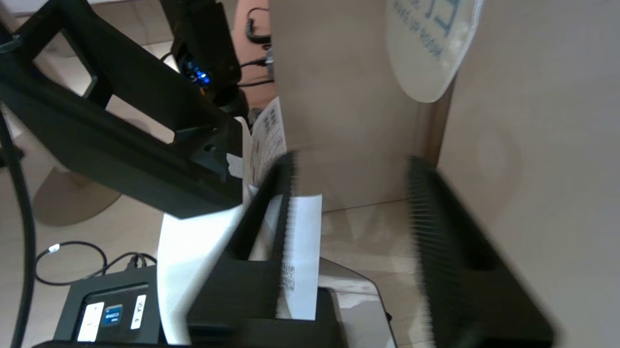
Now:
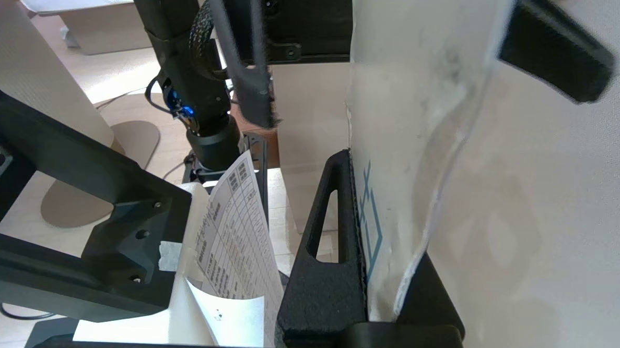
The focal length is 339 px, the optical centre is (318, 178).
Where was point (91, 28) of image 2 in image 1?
hidden
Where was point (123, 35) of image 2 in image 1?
hidden
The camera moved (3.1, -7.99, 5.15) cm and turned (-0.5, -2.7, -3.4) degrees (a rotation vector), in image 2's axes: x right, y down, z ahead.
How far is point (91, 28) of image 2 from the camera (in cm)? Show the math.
Match in image 1: hidden, so can't triangulate
Depth ≈ 176.5 cm
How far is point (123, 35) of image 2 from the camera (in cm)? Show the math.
Match in image 1: hidden, so can't triangulate
Depth ≈ 179.0 cm
